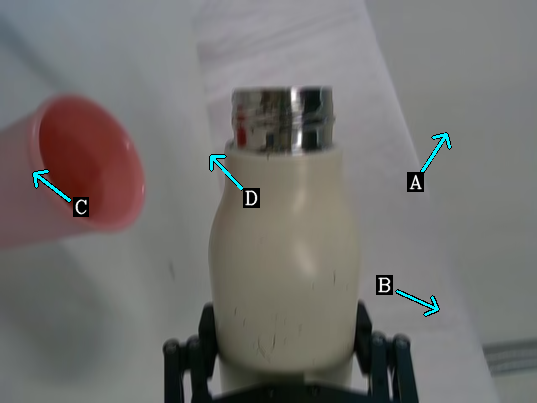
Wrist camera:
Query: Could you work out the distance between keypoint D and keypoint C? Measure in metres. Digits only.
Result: 0.411
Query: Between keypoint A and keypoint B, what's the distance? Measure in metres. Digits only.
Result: 0.434
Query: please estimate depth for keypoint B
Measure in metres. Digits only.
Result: 0.456
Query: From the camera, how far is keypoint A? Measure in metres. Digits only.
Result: 0.725
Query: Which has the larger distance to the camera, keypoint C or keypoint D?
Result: keypoint D
